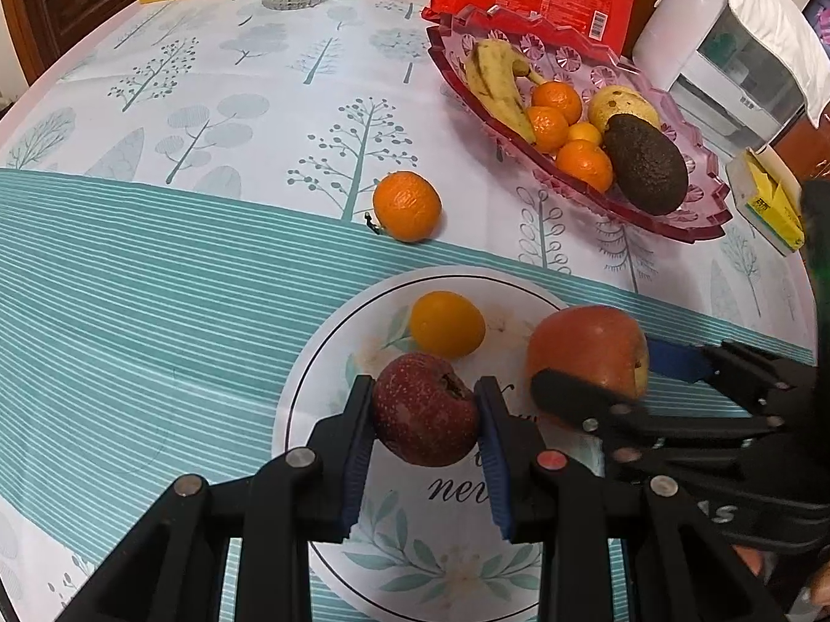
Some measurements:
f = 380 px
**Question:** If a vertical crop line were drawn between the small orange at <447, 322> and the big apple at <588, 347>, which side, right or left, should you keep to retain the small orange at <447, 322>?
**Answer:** left

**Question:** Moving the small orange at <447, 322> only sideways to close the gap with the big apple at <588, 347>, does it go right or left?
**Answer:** right

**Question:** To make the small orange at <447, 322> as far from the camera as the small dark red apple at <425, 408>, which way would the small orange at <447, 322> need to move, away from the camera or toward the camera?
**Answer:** toward the camera

